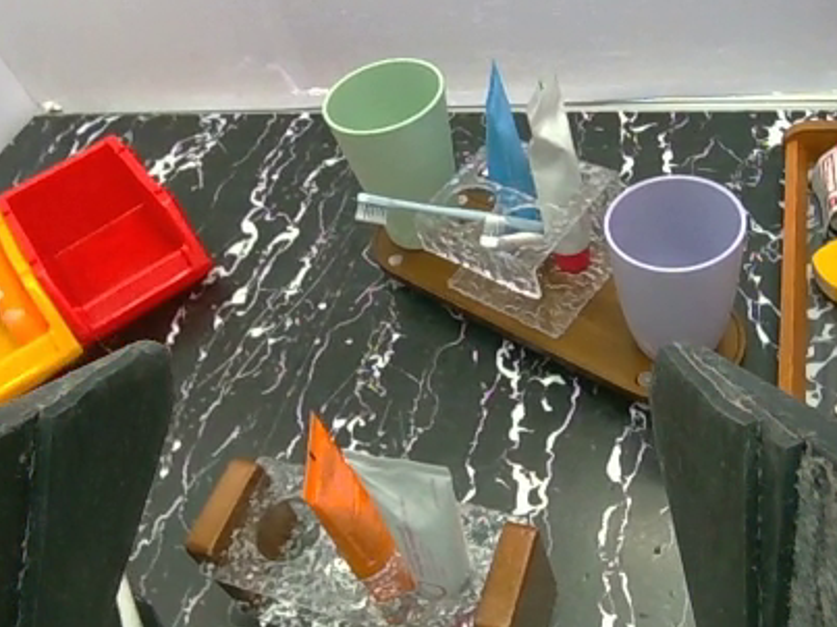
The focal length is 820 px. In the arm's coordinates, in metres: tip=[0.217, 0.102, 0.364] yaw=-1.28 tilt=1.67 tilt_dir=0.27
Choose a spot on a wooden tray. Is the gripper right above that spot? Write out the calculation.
Wooden tray: pixel (599, 345)
Spot straight below the gripper: below the image
Gap right in the image ~ 0.039 m
Gap up in the image ~ 0.251 m
Image right, in the arm's axes = (cos(yaw), sin(yaw)) = (cos(-1.28), sin(-1.28)) = (0.287, -0.958)
Image up, in the arm's axes = (-sin(yaw), cos(yaw)) = (0.958, 0.287)
Move = gap right * image right + gap up * image up = 0.039 * (0.287, -0.958) + 0.251 * (0.958, 0.287) = (0.252, 0.035) m
Goal = tip + move = (0.217, 0.102) + (0.252, 0.035) = (0.469, 0.137) m
Distance to move = sqrt(0.252**2 + 0.035**2) = 0.254 m
Lined up (within 0.02 m)? 0.254 >= 0.02, so no
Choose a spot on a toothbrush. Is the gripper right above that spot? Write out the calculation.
Toothbrush: pixel (372, 206)
Spot straight below the gripper: below the image
Gap right in the image ~ -0.084 m
Gap up in the image ~ 0.291 m
Image right, in the arm's axes = (cos(yaw), sin(yaw)) = (cos(-1.28), sin(-1.28)) = (0.287, -0.958)
Image up, in the arm's axes = (-sin(yaw), cos(yaw)) = (0.958, 0.287)
Move = gap right * image right + gap up * image up = -0.084 * (0.287, -0.958) + 0.291 * (0.958, 0.287) = (0.255, 0.164) m
Goal = tip + move = (0.217, 0.102) + (0.255, 0.164) = (0.472, 0.266) m
Distance to move = sqrt(0.255**2 + 0.164**2) = 0.303 m
Lined up (within 0.02 m)? 0.303 >= 0.02, so no
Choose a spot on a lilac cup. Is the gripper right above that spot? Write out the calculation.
Lilac cup: pixel (676, 227)
Spot straight below the gripper: below the image
Gap right in the image ~ 0.096 m
Gap up in the image ~ 0.271 m
Image right, in the arm's axes = (cos(yaw), sin(yaw)) = (cos(-1.28), sin(-1.28)) = (0.287, -0.958)
Image up, in the arm's axes = (-sin(yaw), cos(yaw)) = (0.958, 0.287)
Move = gap right * image right + gap up * image up = 0.096 * (0.287, -0.958) + 0.271 * (0.958, 0.287) = (0.287, -0.014) m
Goal = tip + move = (0.217, 0.102) + (0.287, -0.014) = (0.504, 0.088) m
Distance to move = sqrt(0.287**2 + (-0.014)**2) = 0.287 m
Lined up (within 0.02 m)? 0.287 >= 0.02, so no
